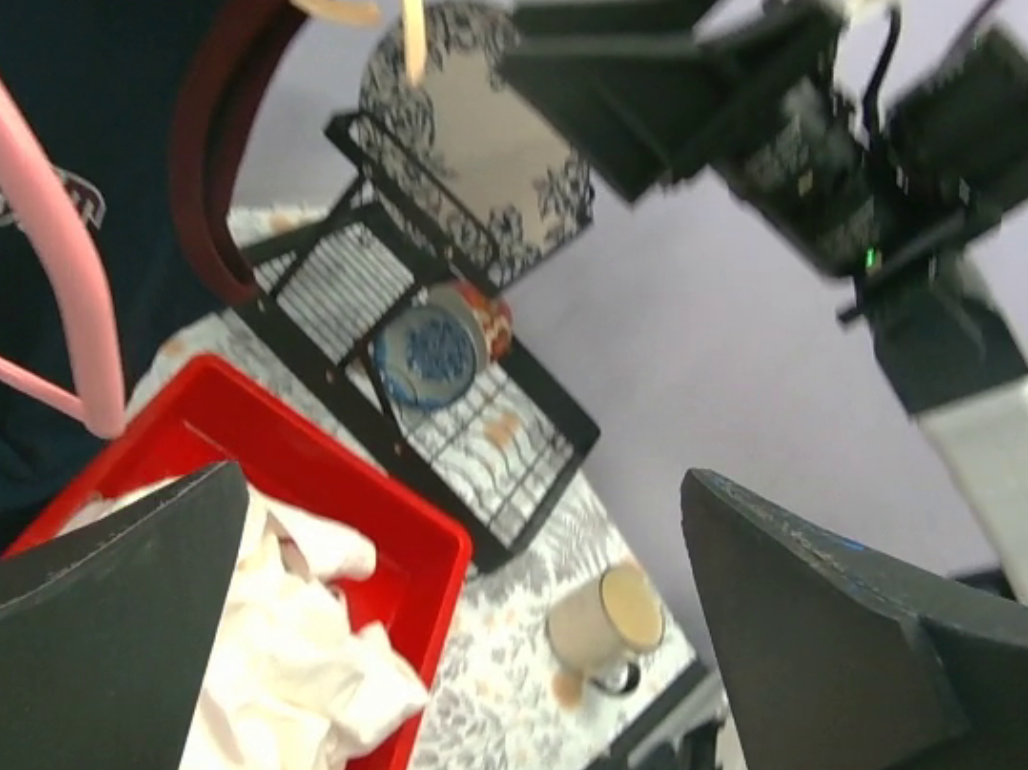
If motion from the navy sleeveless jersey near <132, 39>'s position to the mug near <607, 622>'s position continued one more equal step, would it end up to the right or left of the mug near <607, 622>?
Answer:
right
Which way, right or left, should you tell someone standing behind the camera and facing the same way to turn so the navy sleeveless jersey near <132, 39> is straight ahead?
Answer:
left
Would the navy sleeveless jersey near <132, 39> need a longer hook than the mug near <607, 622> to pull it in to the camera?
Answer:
no
